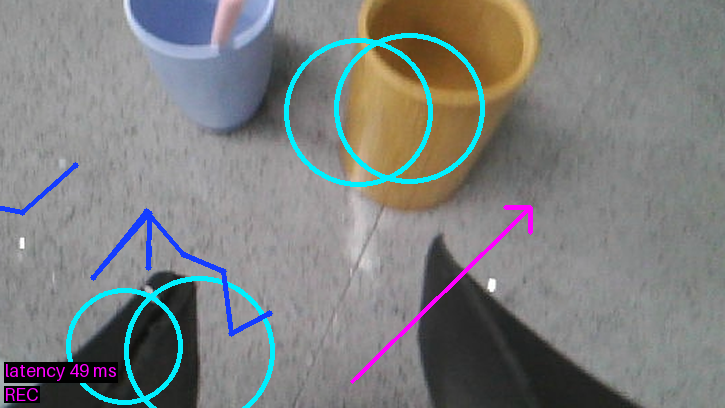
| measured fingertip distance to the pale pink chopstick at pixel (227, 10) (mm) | 158 |
